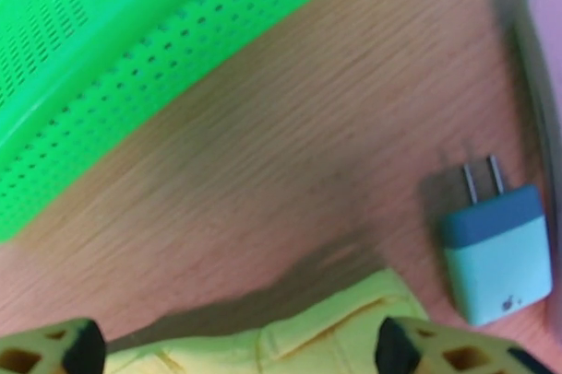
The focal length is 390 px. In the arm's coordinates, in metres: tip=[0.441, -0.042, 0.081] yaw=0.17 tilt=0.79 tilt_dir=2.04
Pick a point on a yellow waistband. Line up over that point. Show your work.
Yellow waistband: at (278, 357)
Spot straight below the gripper: (292, 306)
Offset right in the image ~ -0.001 m
Offset up in the image ~ -0.016 m
Image right, in the arm's axes = (cos(yaw), sin(yaw)) = (cos(0.17), sin(0.17)) = (0.986, 0.169)
Image up, in the arm's axes = (-sin(yaw), cos(yaw)) = (-0.169, 0.986)
Move = offset right * image right + offset up * image up = -0.001 * (0.986, 0.169) + (-0.016) * (-0.169, 0.986) = (0.002, -0.016) m
New position = tip + move = (0.441, -0.042) + (0.002, -0.016) = (0.443, -0.058) m
Length of the move = sqrt(0.002**2 + (-0.016)**2) = 0.016 m
Lined up before the move (within 0.02 m)? 0.016 < 0.02, so yes
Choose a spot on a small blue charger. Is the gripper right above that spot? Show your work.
Small blue charger: at (499, 251)
Spot straight below the gripper: (292, 306)
Offset right in the image ~ 0.081 m
Offset up in the image ~ 0.017 m
Image right, in the arm's axes = (cos(yaw), sin(yaw)) = (cos(0.17), sin(0.17)) = (0.986, 0.169)
Image up, in the arm's axes = (-sin(yaw), cos(yaw)) = (-0.169, 0.986)
Move = offset right * image right + offset up * image up = 0.081 * (0.986, 0.169) + 0.017 * (-0.169, 0.986) = (0.077, 0.030) m
New position = tip + move = (0.441, -0.042) + (0.077, 0.030) = (0.518, -0.012) m
Length of the move = sqrt(0.077**2 + 0.030**2) = 0.083 m
Lined up (within 0.02 m)? 0.083 >= 0.02, so no
